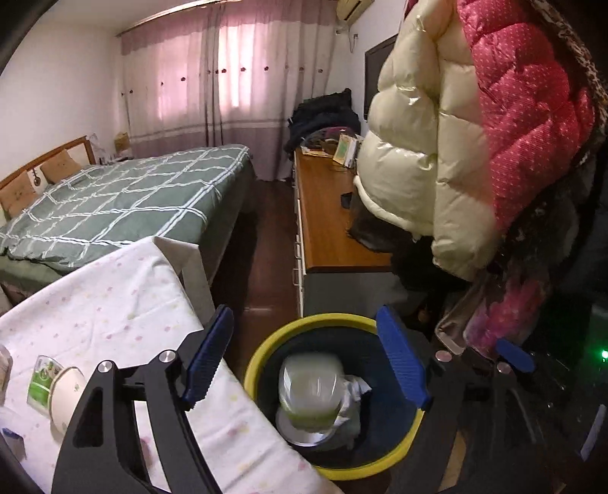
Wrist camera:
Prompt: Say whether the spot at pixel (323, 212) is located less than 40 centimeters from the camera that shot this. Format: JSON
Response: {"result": false}

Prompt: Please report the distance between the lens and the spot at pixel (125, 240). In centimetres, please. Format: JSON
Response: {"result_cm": 67.4}

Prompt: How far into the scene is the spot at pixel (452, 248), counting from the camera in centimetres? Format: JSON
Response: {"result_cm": 25.6}

